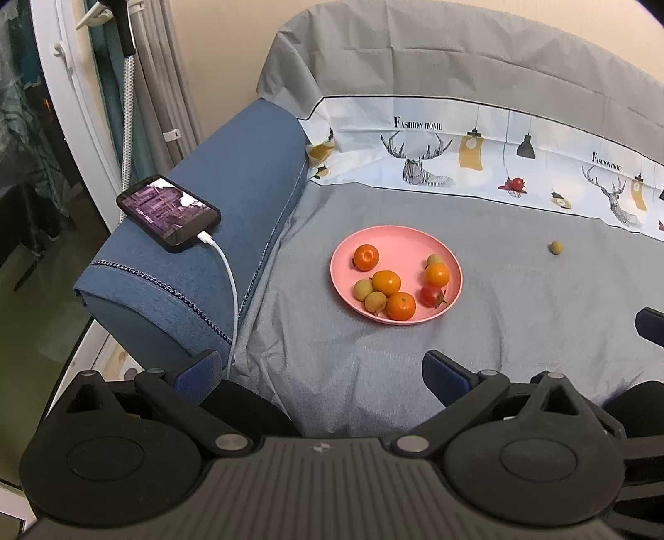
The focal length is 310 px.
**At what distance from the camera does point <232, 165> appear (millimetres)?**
Maybe 450 mm.

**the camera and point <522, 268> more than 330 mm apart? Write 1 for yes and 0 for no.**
1

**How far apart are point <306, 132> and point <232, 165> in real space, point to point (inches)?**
Close to 10.9 in.

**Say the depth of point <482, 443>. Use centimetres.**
About 5.6 cm.

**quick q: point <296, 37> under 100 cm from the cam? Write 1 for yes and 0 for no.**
1

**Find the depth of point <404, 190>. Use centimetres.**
Maybe 64.4 cm.

